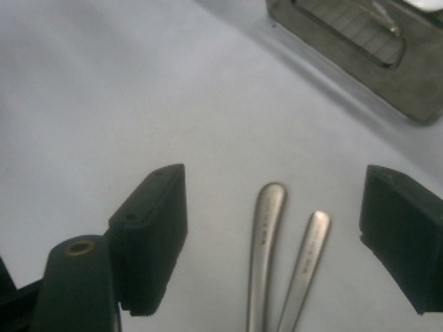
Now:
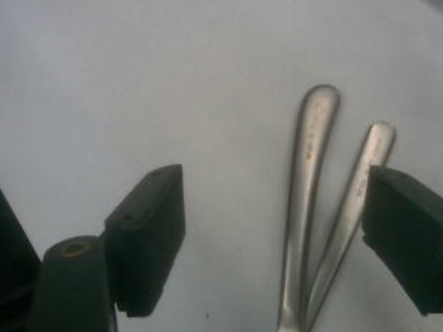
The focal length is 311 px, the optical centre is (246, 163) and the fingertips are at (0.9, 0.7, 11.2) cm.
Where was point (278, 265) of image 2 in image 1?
out of view
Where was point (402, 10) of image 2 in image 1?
[331, 121]
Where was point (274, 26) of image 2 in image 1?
[235, 135]
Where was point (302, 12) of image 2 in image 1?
[257, 124]
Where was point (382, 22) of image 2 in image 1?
[317, 130]
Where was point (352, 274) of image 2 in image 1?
out of view
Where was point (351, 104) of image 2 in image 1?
[295, 198]
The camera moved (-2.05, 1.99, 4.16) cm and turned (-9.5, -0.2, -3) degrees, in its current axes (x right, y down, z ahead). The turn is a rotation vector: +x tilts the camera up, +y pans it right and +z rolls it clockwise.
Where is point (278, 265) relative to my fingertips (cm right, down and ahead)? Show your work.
In image 1: out of view, so can't triangulate
Depth ≈ 14.8 cm
Right of the camera = (x - centre x) × depth / focal length = (278 - 246) × 14.8 / 311 = 1.5 cm
Down from the camera = (y - centre y) × depth / focal length = (265 - 163) × 14.8 / 311 = 4.9 cm
From the fingertips = (right, down, depth) - fingertips = (1.5, 4.9, 14.8) - (0.9, 0.7, 11.2) = (0.6, 4.2, 3.6) cm
Between the fingers? no
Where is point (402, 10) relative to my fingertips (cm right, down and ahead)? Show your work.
In image 1: (331, 121)
Lens distortion: small
Corrected for the turn = (331, 121) rotated by (9.5, 0.2, 3) degrees = (339, 72)
Disparity in x = 339 - 402 = -63 px
Pixels from centre = 339 - 246 = 93 px
Depth = (focal length × move right - pixels from centre × move ahead) / disparity = (311 × (-2.05) - 93 × 4.16) / (-63) = (-637.55 - 386.88) / (-63) = -1024.43 / (-63) = 16.3 cm
Right of the camera ≈ 8.3 cm
Down from the camera ≈ -8.2 cm
From the fingertips = (right, down, depth) - fingertips = (8.3, -8.2, 16.3) - (0.9, 0.7, 11.2) = (7.4, -8.9, 5.1) cm
Between the fingers? no
